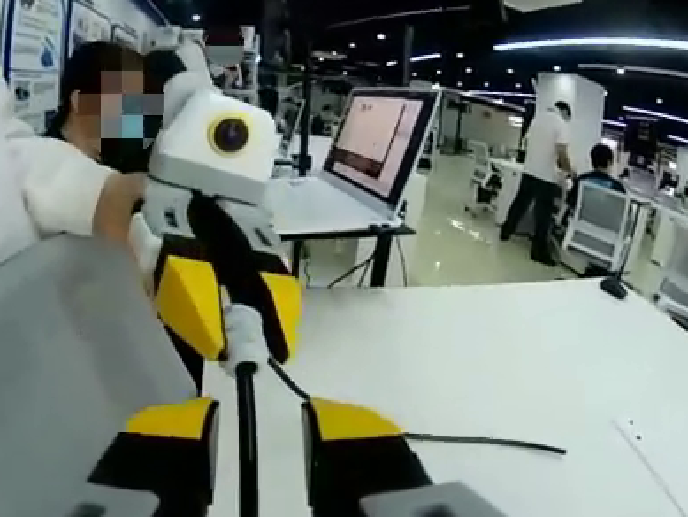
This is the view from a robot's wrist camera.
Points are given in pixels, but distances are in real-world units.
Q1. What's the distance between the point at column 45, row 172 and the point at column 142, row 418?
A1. 25.8cm.

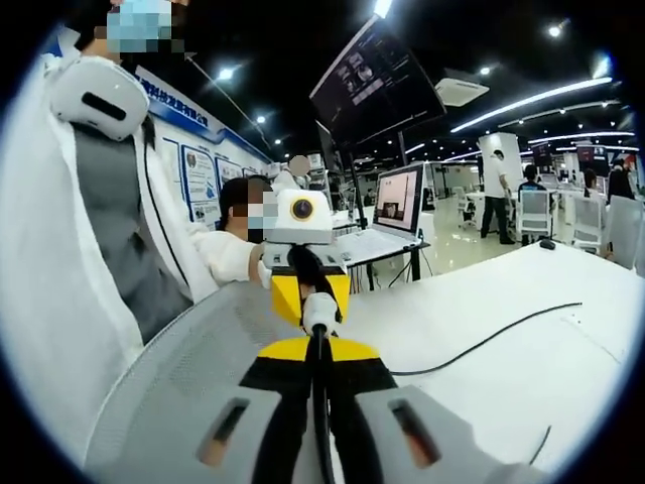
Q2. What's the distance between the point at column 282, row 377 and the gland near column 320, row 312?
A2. 7.8cm.

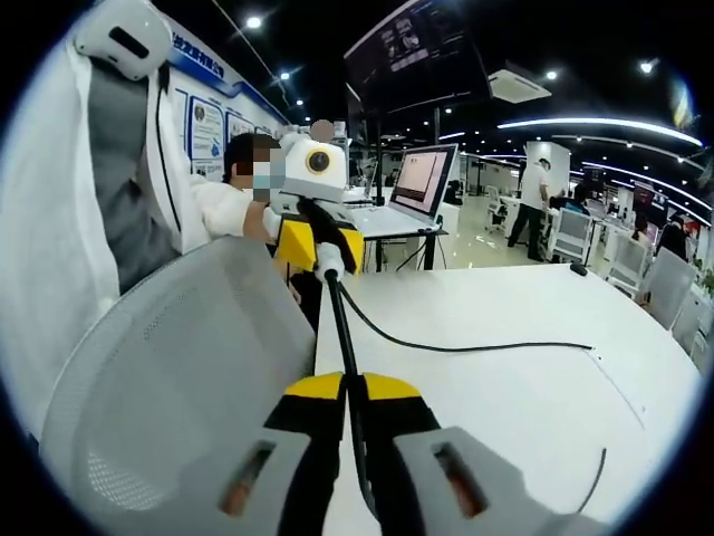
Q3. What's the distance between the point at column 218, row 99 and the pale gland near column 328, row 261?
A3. 281.4cm.

